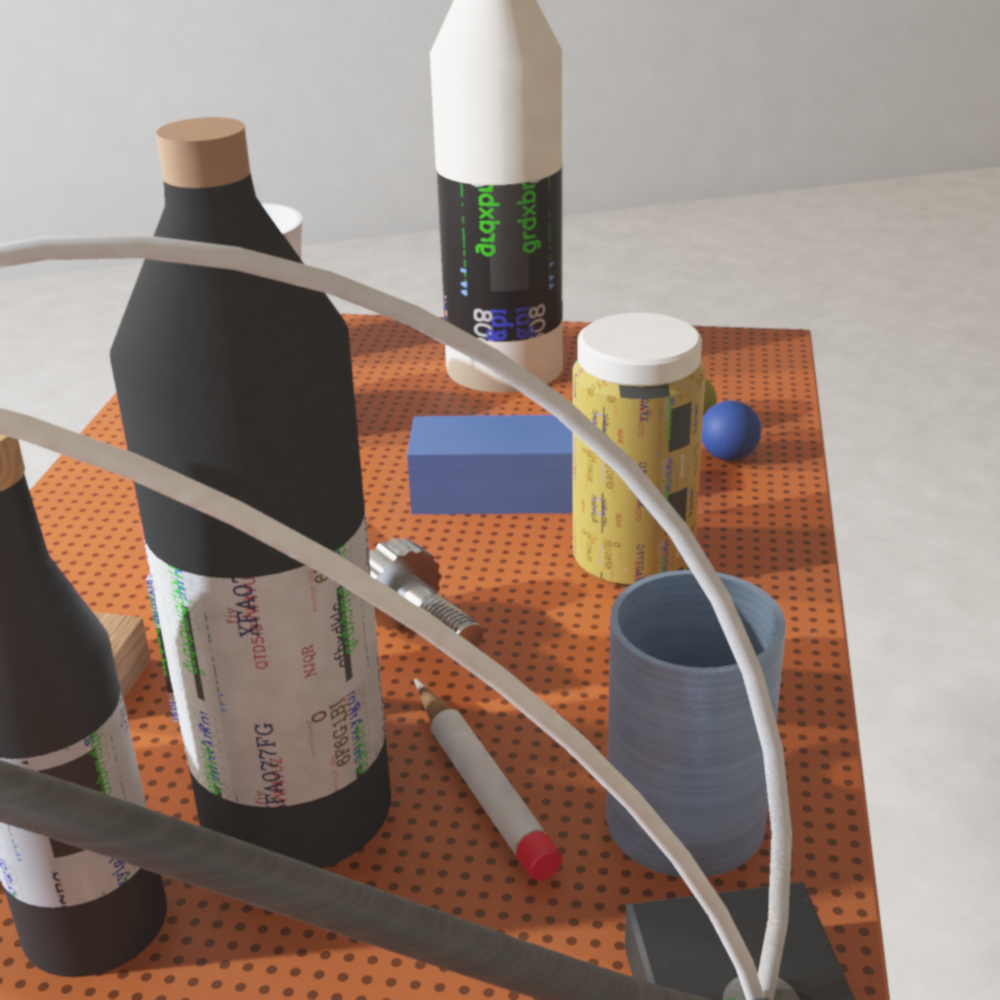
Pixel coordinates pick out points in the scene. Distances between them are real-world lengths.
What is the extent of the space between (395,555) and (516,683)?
338mm

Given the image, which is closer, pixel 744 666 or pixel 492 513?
pixel 744 666

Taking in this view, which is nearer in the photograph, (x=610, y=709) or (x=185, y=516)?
(x=185, y=516)

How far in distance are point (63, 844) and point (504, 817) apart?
0.19 metres

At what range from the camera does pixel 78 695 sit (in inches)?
18.82

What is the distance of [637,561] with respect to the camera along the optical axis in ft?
2.45

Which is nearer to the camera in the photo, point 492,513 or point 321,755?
point 321,755

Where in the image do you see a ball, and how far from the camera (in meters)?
(731,430), 0.858 meters

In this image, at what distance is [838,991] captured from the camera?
1.597ft

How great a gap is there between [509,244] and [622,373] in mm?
262

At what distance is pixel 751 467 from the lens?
0.88 m

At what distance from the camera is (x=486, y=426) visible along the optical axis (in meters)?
0.84

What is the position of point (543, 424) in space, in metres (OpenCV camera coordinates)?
(0.027, -0.047, 0.844)

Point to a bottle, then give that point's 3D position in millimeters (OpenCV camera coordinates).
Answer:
(290, 454), at (-75, -16, 483)

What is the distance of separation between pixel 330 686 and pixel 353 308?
2.49m

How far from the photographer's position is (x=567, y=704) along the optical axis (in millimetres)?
674

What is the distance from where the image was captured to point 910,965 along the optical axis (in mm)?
1401

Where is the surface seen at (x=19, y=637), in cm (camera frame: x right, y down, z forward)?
(-16.6, 4.7, 46.3)

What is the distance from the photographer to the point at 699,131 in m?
3.44
